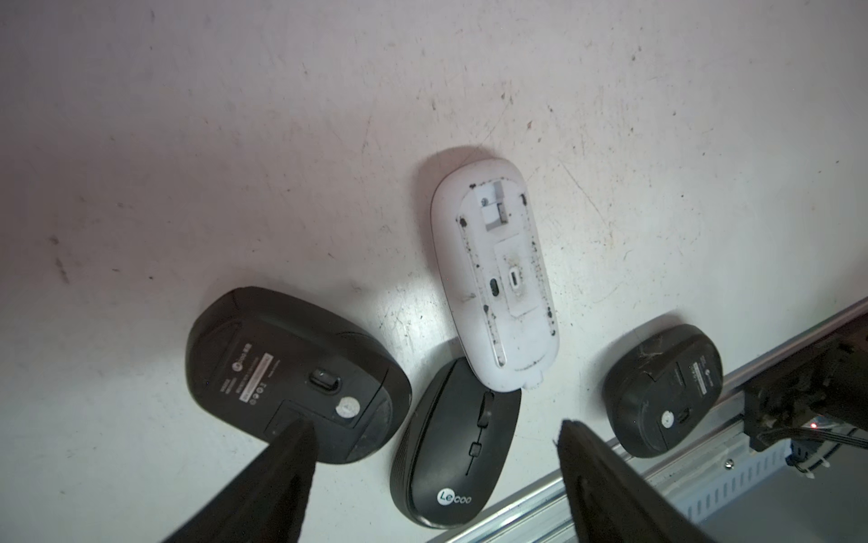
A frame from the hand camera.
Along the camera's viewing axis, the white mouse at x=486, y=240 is 0.142m out.
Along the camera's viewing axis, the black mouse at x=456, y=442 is 0.167m out.
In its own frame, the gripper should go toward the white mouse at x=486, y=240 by 0.024m right and 0.035m up.
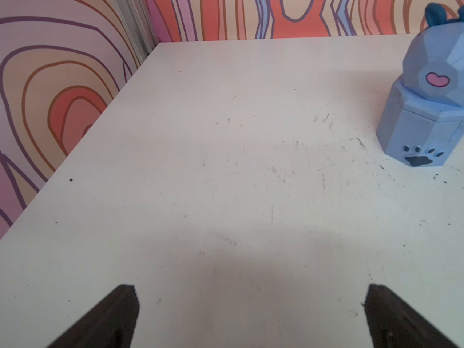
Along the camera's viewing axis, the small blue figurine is 0.150m out.
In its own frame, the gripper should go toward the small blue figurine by 0.128m right and 0.074m up.
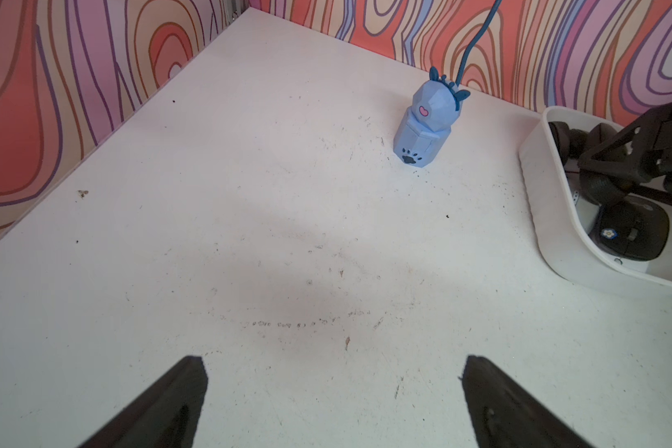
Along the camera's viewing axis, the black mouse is 0.321m out.
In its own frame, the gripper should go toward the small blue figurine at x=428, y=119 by 0.114m right and 0.038m up.
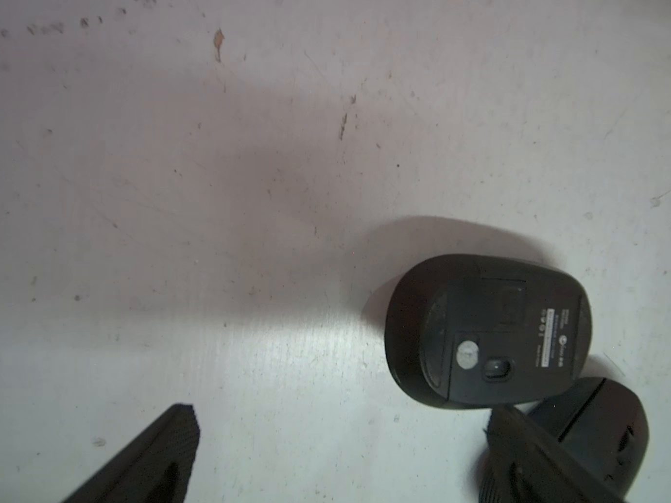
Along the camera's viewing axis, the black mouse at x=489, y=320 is 0.129m out.
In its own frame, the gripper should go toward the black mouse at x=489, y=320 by 0.059m right and 0.003m up.
